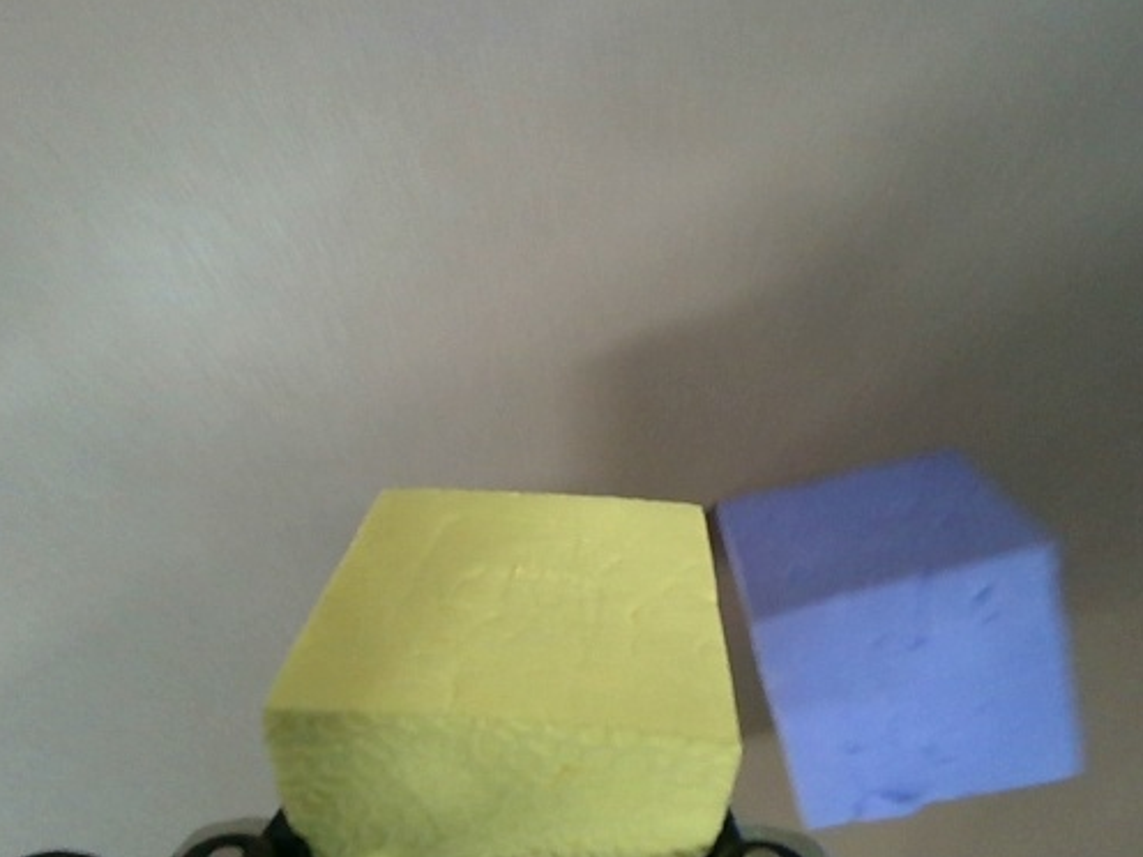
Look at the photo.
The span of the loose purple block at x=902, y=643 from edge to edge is 6 cm.
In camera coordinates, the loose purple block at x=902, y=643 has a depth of 19 cm.
